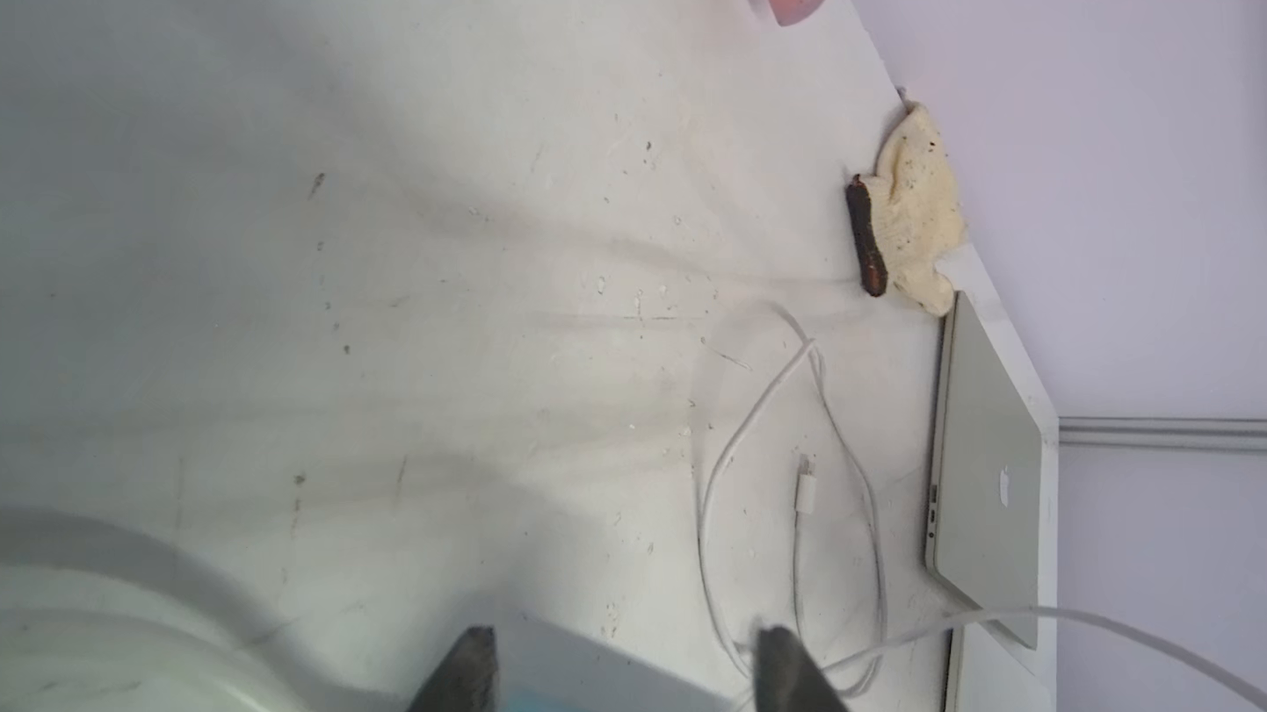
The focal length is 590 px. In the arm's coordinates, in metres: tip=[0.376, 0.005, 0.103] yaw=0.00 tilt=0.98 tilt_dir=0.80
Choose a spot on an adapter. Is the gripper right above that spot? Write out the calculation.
Adapter: at (807, 493)
Spot straight below the gripper: (396, 575)
Gap right in the picture ≈ 0.210 m
Gap up in the picture ≈ 0.006 m
Picture right, in the arm's axes = (cos(yaw), sin(yaw)) = (cos(0.00), sin(0.00)) = (1.000, 0.000)
Picture up, in the arm's axes = (-sin(yaw), cos(yaw)) = (0.000, 1.000)
Move = gap right × picture right + gap up × picture up = 0.210 × (1.000, 0.000) + 0.006 × (0.000, 1.000) = (0.210, 0.006) m
New position = tip + move = (0.376, 0.005) + (0.210, 0.006) = (0.586, 0.011) m
Length of the move = √(0.210² + 0.006²) = 0.210 m
Lined up (within 0.02 m)? 0.210 ≥ 0.02, so no
